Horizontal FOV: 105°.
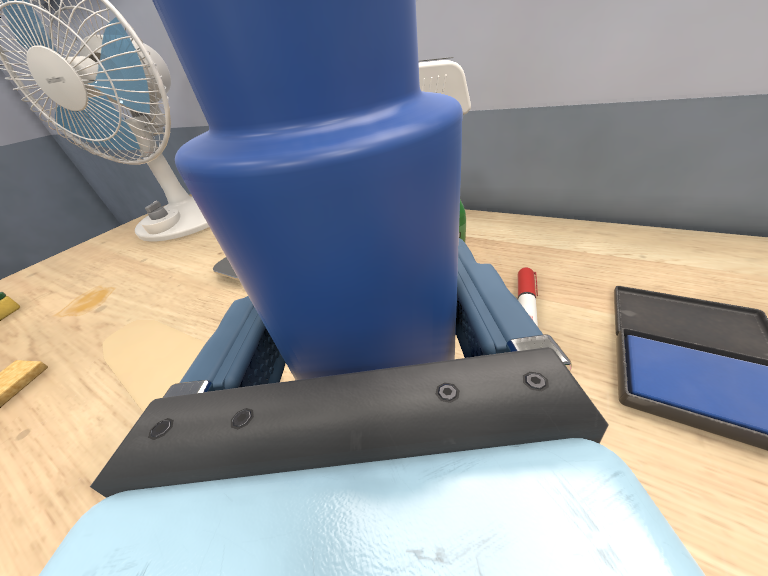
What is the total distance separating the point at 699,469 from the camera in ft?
0.624

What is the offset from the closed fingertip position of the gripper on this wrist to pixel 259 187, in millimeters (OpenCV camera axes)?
(-14, -12, -98)

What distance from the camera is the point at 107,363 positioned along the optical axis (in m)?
0.337

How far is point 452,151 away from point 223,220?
5.4 centimetres

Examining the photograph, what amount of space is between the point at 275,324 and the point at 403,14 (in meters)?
0.079

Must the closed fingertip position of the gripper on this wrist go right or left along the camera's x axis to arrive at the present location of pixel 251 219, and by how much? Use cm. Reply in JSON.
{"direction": "left", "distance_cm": 1.8}

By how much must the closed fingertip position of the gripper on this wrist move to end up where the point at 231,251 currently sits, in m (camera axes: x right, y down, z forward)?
(-0.029, -0.002, -0.081)

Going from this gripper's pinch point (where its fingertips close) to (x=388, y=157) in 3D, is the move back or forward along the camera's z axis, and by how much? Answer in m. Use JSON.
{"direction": "back", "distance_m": 0.098}

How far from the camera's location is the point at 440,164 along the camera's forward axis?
0.065 meters

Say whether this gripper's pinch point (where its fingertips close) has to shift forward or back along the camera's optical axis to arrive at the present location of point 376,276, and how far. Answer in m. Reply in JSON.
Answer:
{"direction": "back", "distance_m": 0.083}

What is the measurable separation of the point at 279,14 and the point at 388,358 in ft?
0.263

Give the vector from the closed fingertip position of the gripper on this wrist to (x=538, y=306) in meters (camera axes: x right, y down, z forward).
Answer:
(0.176, 0.027, 0.164)

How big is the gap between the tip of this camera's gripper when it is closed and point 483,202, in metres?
0.411

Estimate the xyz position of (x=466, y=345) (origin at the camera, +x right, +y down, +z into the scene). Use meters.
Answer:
(0.032, 0.022, 0.114)

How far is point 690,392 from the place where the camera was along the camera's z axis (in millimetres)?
214

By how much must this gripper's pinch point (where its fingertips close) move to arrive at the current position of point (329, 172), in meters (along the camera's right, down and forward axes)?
(-0.001, -0.014, -0.100)

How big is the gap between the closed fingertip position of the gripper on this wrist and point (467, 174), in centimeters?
40.2

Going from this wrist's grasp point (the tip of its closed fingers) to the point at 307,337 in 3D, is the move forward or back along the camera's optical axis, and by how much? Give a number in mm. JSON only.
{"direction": "back", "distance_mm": 70}

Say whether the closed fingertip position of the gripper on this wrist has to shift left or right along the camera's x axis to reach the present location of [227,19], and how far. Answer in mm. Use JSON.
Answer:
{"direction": "left", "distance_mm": 17}

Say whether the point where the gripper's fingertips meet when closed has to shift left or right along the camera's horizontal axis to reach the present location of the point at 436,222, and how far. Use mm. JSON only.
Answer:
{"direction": "right", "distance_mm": 22}
